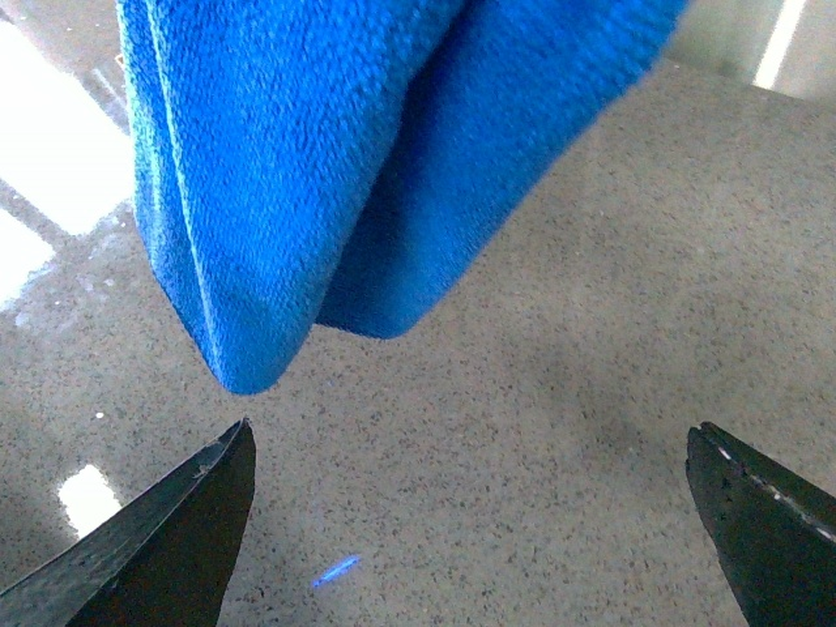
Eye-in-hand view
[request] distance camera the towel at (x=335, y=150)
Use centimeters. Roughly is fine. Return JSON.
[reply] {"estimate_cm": 9}
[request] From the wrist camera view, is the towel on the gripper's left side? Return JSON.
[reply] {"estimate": true}
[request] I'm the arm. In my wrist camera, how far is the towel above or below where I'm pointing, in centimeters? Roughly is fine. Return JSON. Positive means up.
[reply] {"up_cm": 5}
